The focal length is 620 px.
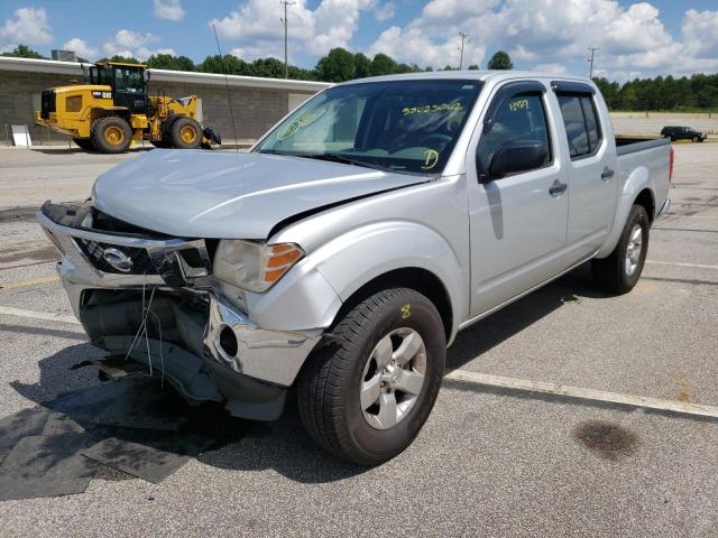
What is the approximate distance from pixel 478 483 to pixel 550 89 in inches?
110

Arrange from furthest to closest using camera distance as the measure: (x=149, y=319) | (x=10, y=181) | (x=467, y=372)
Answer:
(x=10, y=181), (x=467, y=372), (x=149, y=319)

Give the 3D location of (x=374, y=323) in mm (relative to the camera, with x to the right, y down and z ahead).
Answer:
(65, 232, 2639)

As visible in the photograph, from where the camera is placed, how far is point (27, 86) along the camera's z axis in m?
29.8

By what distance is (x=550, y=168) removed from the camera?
13.2ft

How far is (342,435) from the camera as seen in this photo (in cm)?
264

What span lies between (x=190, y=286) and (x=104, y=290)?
753mm

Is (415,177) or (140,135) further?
(140,135)

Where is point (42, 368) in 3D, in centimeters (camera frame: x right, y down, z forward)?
(-201, 63, 392)

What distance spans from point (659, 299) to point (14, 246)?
7166 mm

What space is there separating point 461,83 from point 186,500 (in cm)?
276

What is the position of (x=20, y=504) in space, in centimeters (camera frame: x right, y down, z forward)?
(-142, 99, 260)

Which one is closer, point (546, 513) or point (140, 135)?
point (546, 513)

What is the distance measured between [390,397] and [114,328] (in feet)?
4.61

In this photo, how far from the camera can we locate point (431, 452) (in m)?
3.04

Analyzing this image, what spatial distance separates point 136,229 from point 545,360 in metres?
2.81

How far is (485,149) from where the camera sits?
347 cm

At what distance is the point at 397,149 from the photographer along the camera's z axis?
11.5ft

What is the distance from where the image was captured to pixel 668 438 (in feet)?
10.5

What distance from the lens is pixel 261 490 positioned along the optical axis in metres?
2.73

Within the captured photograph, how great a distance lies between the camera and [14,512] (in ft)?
8.36

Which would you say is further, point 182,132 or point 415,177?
point 182,132

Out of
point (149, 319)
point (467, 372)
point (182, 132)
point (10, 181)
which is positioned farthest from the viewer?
point (182, 132)
